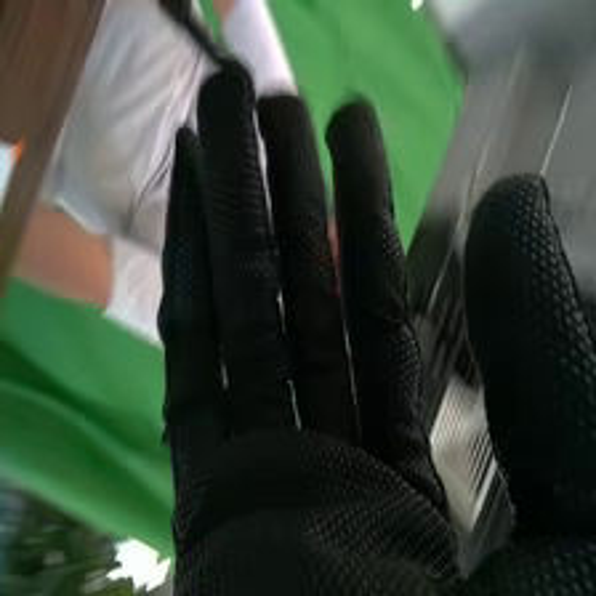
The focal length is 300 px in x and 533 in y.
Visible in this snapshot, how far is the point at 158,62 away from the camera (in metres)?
0.612

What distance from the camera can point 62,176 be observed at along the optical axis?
577mm

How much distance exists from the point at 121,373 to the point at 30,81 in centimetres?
109.6

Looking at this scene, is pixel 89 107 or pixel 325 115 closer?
pixel 89 107

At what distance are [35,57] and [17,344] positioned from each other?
1.208m

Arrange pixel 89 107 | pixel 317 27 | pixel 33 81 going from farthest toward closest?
pixel 317 27 > pixel 89 107 > pixel 33 81

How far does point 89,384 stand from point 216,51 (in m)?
1.150

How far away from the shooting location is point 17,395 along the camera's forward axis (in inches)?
44.48

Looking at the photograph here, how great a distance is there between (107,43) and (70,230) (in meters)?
0.212

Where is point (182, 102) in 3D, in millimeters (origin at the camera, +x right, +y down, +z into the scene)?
(-256, -235, 646)

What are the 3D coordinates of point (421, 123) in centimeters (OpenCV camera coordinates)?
(55.5, -44.5, 137.5)

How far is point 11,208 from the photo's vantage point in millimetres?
308

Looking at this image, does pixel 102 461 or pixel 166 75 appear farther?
pixel 102 461

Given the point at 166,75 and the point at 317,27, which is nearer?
the point at 166,75

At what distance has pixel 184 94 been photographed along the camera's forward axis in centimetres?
64.6

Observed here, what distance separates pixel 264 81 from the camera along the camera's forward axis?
64.0cm

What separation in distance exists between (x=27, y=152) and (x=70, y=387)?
1112 mm

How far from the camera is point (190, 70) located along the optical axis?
64.3cm

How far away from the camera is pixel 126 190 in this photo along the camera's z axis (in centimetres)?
62.6

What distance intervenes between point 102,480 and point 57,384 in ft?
0.900

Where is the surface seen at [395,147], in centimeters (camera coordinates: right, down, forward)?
(41.5, -36.8, 132.3)

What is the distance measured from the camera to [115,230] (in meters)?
0.630

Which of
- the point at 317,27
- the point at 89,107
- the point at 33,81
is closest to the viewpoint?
the point at 33,81
